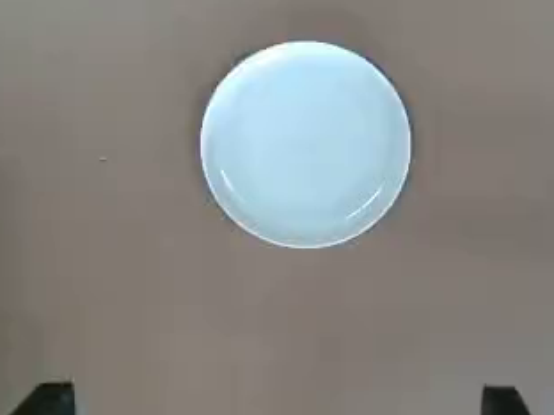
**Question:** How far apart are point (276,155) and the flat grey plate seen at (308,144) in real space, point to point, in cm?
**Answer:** 3.0 cm.

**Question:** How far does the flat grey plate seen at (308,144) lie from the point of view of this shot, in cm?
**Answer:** 61.5 cm.

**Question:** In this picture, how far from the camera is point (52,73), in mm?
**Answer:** 620 mm.

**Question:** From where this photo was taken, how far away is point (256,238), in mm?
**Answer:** 652 mm.

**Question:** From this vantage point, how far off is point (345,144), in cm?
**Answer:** 61.3 cm.

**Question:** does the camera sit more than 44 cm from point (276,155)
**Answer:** Yes.

